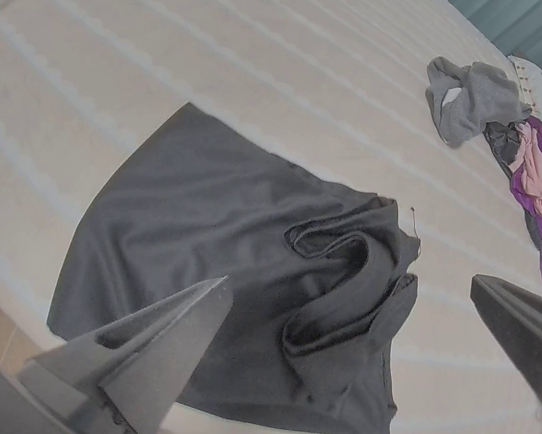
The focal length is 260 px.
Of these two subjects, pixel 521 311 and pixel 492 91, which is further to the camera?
pixel 492 91

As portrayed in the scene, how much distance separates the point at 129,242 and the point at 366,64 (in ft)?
1.286

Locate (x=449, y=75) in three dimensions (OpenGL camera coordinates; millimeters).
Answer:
(350, 278, -388)

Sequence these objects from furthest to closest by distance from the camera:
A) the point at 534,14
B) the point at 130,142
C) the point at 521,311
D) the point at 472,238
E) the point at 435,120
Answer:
the point at 534,14 > the point at 435,120 > the point at 472,238 > the point at 130,142 > the point at 521,311

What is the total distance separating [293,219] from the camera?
235mm

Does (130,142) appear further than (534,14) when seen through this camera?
No

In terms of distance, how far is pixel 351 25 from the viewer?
0.371m

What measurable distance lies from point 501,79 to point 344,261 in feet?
1.412

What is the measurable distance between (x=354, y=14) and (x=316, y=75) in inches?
9.01

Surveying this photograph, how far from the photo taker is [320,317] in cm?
20.5

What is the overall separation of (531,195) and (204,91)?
63.5 cm

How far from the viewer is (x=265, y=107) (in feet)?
0.901

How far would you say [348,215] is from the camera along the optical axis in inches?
9.65

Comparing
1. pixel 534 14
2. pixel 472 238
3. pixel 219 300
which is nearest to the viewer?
pixel 219 300

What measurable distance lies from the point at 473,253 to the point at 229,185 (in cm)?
34.2

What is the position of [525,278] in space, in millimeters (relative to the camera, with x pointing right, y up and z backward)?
(438, -142, -331)

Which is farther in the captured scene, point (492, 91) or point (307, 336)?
point (492, 91)

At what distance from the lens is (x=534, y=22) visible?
0.657 m

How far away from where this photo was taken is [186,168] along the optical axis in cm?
21.8

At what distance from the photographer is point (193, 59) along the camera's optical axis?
264mm

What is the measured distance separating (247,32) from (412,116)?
27.8 cm

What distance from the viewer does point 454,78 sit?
38.1 centimetres

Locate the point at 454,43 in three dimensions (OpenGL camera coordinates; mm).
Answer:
(518, 503, -524)
